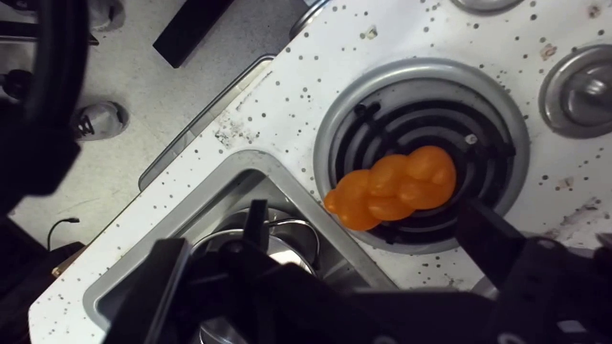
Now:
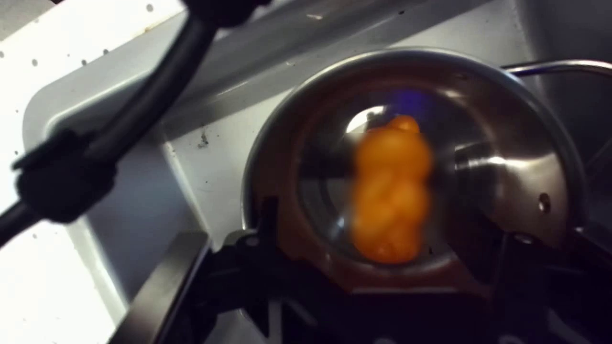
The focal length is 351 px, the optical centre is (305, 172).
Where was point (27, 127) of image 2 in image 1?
[85, 306]
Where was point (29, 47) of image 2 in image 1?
[73, 274]
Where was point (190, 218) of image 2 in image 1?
hidden
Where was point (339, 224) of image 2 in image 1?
hidden
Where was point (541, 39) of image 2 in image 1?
hidden
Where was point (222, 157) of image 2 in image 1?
hidden
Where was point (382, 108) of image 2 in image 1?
hidden
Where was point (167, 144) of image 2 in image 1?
hidden
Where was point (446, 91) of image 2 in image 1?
hidden
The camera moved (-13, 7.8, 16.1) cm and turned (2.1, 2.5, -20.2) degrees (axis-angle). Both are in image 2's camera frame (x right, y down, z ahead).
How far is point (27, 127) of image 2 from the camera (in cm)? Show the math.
In image 1: (85, 306)
Lens distortion: small
Corrected for the turn = (85, 306) rotated by (-2.1, -2.5, 20.2) degrees = (24, 234)
Shift in y = 234 - 127 = 107 px
Pixels from centre = 234 - 172 = 62 px
Depth = (focal length × move down - pixels from centre × move ahead) / shift = (351 × 7.8 - 62 × 16.1) / 107 = (2737.8 - 998.2) / 107 = 1739.6 / 107 = 16.3 cm
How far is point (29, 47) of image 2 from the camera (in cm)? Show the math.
In image 1: (73, 274)
Lens distortion: small
Corrected for the turn = (73, 274) rotated by (-2.1, -2.5, 20.2) degrees = (24, 198)
Shift in y = 198 - 47 = 151 px
Pixels from centre = 198 - 172 = 26 px
Depth = (focal length × move down - pixels from centre × move ahead) / shift = (351 × 7.8 - 26 × 16.1) / 151 = (2737.8 - 418.6) / 151 = 2319.2 / 151 = 15.4 cm
